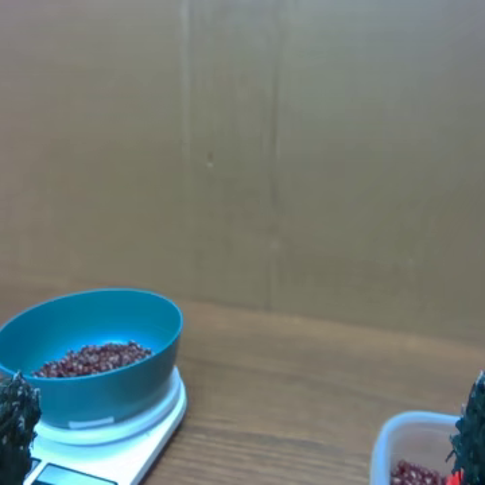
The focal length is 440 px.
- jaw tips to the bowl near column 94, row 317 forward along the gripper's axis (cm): 32.9
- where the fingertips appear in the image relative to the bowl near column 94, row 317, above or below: below
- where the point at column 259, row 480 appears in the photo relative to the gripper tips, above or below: below
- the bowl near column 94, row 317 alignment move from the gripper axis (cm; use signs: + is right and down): -17.8, 20.5
